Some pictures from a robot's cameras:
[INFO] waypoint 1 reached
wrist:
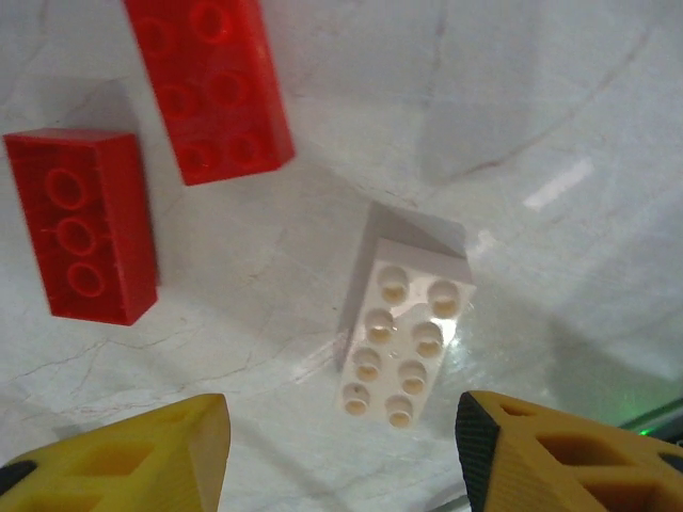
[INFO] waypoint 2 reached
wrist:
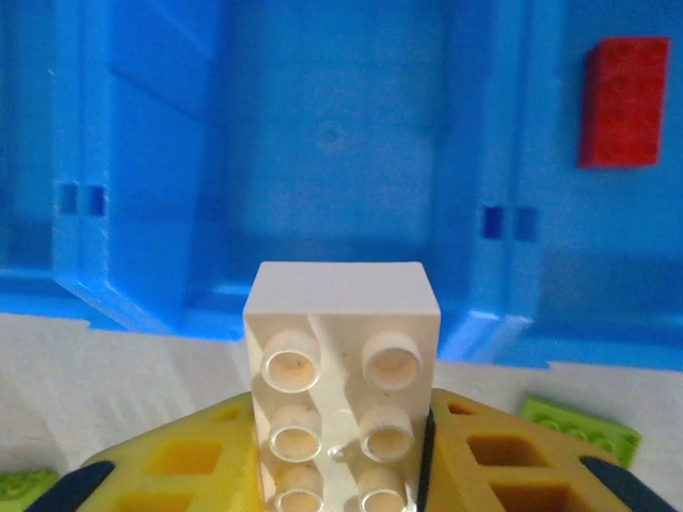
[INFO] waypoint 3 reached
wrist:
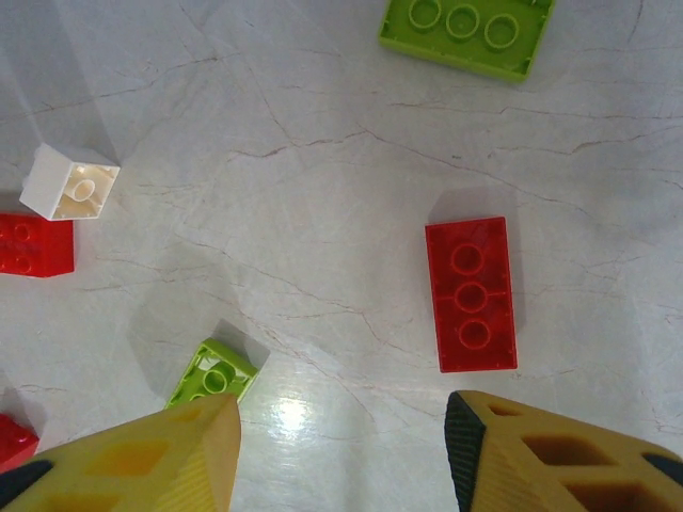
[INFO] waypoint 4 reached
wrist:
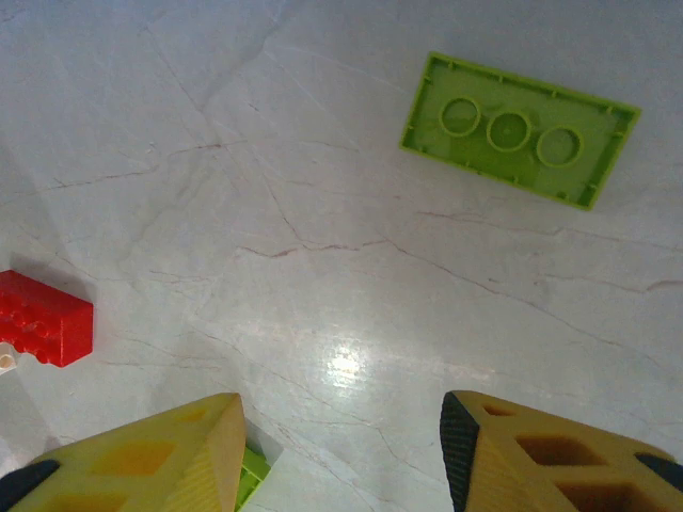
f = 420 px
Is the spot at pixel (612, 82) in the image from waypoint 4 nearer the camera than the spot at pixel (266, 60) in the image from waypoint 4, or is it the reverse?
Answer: The spot at pixel (612, 82) in the image from waypoint 4, I think.
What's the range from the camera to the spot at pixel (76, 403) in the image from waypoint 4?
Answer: The camera is 253 mm from the spot at pixel (76, 403) in the image from waypoint 4.
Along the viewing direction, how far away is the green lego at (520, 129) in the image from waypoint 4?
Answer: The green lego at (520, 129) in the image from waypoint 4 sits about 132 mm away.
